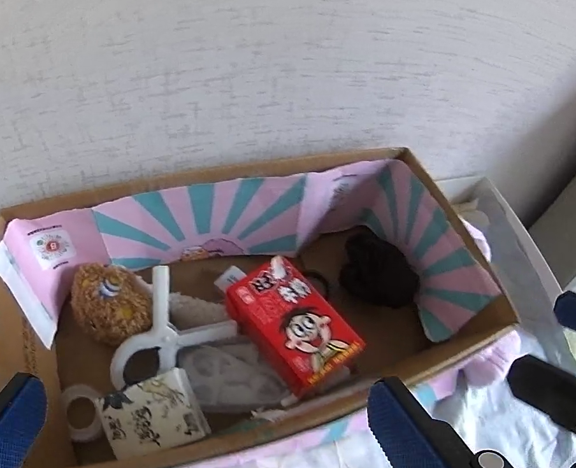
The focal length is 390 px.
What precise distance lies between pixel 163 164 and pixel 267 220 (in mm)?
94

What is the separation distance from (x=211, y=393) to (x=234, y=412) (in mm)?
22

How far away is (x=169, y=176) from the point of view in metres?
0.269

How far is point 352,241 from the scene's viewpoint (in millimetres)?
352

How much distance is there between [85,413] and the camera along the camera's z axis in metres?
0.237

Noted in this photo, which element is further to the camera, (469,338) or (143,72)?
(469,338)

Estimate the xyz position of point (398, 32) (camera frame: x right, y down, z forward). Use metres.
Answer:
(0.084, -0.141, 0.245)

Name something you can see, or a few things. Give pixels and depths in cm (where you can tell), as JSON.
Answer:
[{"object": "red milk carton", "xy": [294, 327], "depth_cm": 25.9}, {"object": "brown plush ball", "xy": [106, 302], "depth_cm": 26.2}, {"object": "white clip", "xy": [160, 333], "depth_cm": 26.5}, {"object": "cardboard box", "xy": [473, 333]}, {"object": "small patterned white box", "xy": [154, 416], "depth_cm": 22.6}, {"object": "tape roll", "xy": [81, 413], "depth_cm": 23.6}]

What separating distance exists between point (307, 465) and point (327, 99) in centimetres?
26.8

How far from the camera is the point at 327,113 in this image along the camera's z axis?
0.283m

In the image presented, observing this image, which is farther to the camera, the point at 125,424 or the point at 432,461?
the point at 125,424

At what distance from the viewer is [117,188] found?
0.257m

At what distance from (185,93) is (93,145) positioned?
7.0cm

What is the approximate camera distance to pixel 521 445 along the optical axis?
0.288m

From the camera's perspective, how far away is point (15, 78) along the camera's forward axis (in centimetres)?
17.4

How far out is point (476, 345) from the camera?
233 mm

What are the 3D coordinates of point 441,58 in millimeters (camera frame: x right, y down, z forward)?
(126, -139, 272)

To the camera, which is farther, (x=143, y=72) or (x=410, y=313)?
(x=410, y=313)
